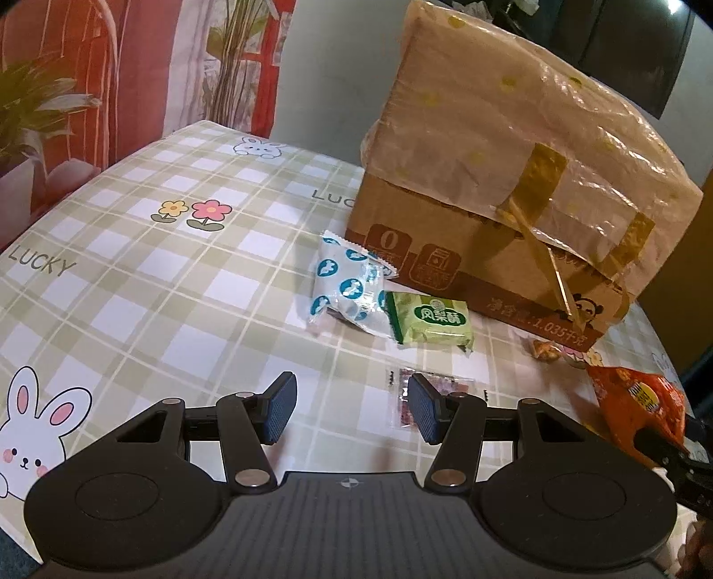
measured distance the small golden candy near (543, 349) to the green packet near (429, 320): 12.4 cm
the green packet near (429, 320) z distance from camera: 24.7 cm
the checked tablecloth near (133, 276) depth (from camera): 21.5 cm
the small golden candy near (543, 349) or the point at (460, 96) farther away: the small golden candy near (543, 349)
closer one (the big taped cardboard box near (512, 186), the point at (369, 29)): the big taped cardboard box near (512, 186)
